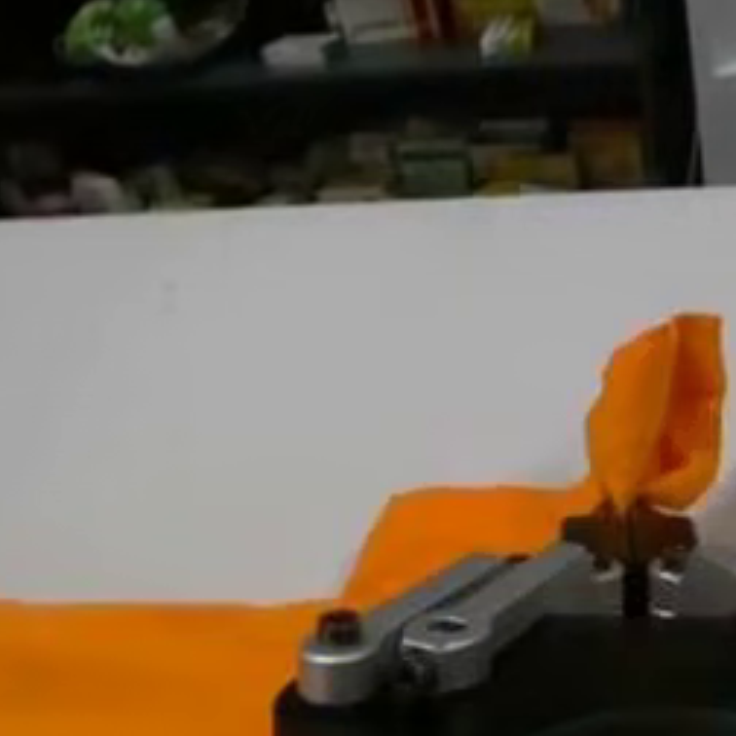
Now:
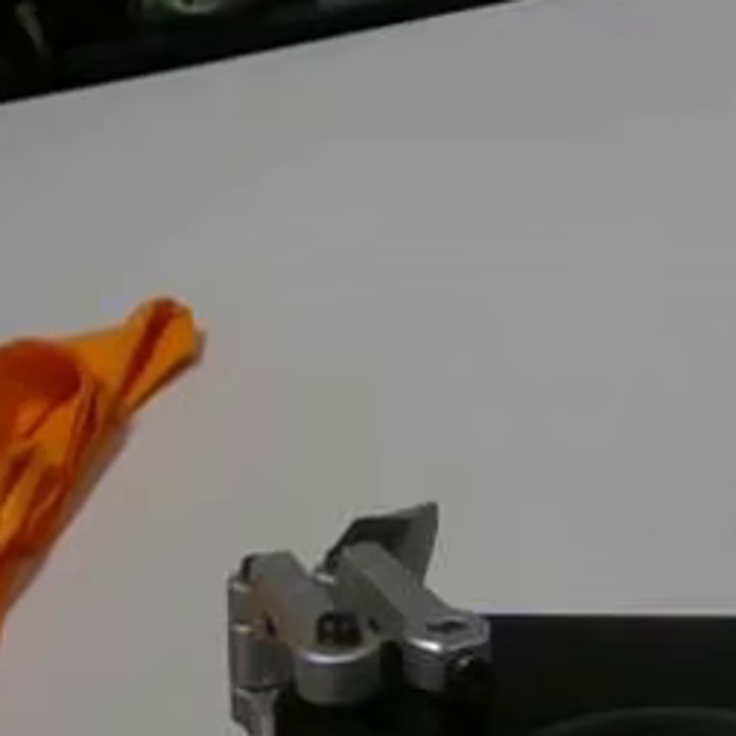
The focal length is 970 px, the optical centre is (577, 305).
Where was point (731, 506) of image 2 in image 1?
out of view
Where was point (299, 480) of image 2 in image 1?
out of view
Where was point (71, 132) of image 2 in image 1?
out of view
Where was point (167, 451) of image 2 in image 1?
out of view
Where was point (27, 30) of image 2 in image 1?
out of view
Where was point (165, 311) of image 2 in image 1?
out of view
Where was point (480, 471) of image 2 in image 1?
out of view
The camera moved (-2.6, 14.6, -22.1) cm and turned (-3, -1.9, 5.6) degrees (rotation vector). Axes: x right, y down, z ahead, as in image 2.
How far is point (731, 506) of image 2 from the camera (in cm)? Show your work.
Same point in image 1: out of view, so can't triangulate
Estimated depth ≈ 28.3 cm
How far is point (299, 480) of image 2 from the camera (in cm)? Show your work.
Same point in image 1: out of view, so can't triangulate
Estimated depth ≈ 34.5 cm
